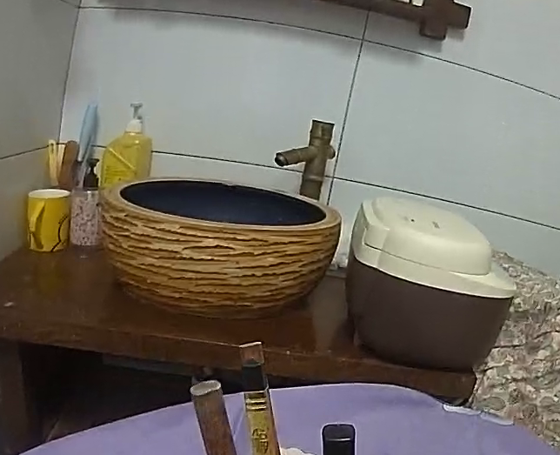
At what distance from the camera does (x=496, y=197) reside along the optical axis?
1.110 meters

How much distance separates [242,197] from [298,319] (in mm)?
324

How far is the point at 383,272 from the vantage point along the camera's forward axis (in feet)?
2.157

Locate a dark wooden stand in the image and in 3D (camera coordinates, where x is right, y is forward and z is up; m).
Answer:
(62, 318), at (-0.298, 0.677, -0.111)

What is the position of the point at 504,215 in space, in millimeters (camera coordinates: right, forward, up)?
(495, 1119, 41)

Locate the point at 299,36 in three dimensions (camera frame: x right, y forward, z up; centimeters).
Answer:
(3.1, 103.6, 38.8)

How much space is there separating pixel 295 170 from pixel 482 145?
40.1cm

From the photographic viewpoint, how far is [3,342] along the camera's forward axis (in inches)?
27.23

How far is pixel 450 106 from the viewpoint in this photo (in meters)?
1.068

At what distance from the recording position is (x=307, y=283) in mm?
771

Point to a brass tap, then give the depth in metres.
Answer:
(314, 162), 1.003 metres

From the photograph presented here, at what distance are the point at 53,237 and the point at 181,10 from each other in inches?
20.05

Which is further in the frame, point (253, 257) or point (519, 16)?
point (519, 16)

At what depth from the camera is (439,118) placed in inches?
42.29

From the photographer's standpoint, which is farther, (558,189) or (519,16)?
(558,189)

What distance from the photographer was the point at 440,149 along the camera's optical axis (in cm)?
108.9

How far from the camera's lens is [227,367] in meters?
0.676

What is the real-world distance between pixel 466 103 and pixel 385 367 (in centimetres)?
64.9

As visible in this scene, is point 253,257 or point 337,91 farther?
point 337,91

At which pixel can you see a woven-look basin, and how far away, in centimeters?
(223, 249), 68.3 centimeters

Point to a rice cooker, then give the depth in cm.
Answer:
(427, 284), 63.1 cm
